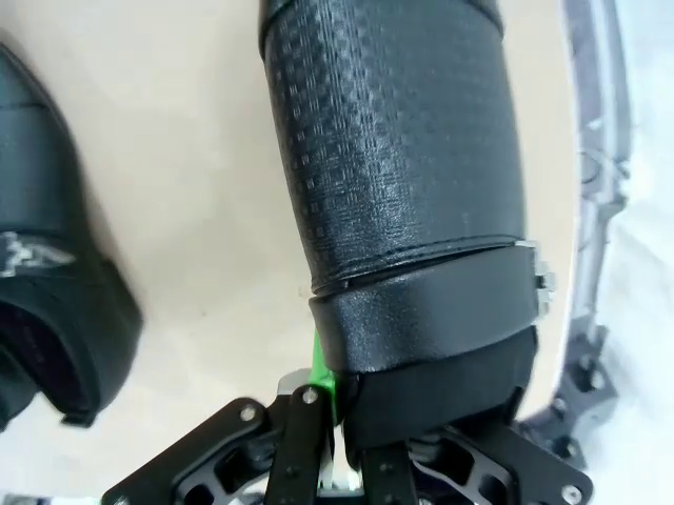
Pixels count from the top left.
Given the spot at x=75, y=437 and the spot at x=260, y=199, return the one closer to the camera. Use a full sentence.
Comparing the spot at x=75, y=437 with the spot at x=260, y=199, the nearer to the camera is the spot at x=260, y=199.
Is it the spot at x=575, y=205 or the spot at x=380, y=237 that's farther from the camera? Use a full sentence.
Looking at the spot at x=575, y=205 and the spot at x=380, y=237, the one further back is the spot at x=575, y=205.
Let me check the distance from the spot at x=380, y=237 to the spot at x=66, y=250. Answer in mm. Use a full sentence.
A straight line from the spot at x=380, y=237 to the spot at x=66, y=250 would be 189 mm long.
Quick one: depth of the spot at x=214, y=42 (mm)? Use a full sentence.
The camera is separated from the spot at x=214, y=42 by 176 mm.
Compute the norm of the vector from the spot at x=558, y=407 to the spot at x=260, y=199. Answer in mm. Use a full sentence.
The distance from the spot at x=558, y=407 to the spot at x=260, y=199 is 1997 mm.
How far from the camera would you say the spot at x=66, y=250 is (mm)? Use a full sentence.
Seen from the camera, the spot at x=66, y=250 lies at a depth of 178 mm.
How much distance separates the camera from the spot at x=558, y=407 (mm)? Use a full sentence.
Looking through the camera, the spot at x=558, y=407 is about 1635 mm away.
